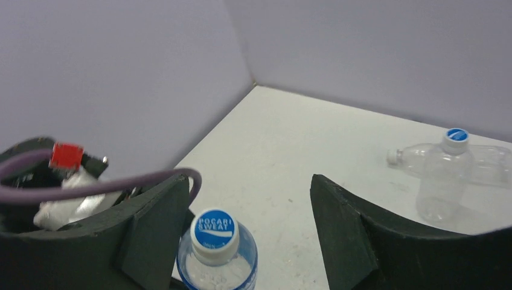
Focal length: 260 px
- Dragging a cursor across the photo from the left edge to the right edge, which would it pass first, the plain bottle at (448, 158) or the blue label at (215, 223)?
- the blue label
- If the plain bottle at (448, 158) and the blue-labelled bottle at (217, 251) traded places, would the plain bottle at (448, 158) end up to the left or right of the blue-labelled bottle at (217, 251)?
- left
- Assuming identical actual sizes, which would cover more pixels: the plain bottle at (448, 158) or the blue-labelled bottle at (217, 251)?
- the blue-labelled bottle
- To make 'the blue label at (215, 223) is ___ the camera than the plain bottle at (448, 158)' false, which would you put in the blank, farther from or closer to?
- farther from
